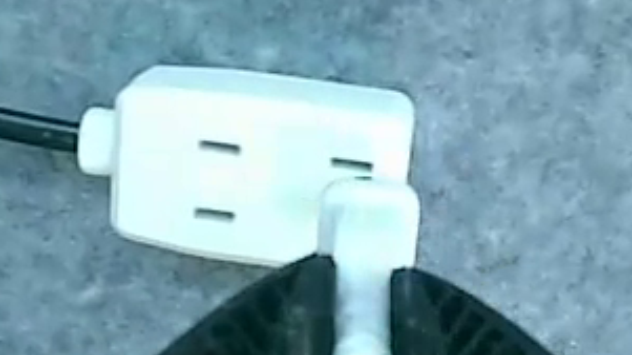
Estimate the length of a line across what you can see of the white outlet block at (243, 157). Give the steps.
Actual span: about 3.2 cm
Edges: (231, 259), (254, 72)
Span in pixels = sqrt((254 - 231)^2 + (259 - 72)^2) = 188 px
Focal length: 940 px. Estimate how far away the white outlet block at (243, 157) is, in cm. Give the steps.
Distance = focal length * actual span / span in pixels = 940 * 3.2 / 188 = 16.0 cm
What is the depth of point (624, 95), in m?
0.167
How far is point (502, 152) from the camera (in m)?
0.171
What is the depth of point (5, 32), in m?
0.168
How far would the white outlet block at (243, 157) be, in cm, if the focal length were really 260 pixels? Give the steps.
Distance = focal length * actual span / span in pixels = 260 * 3.2 / 188 = 4.4 cm
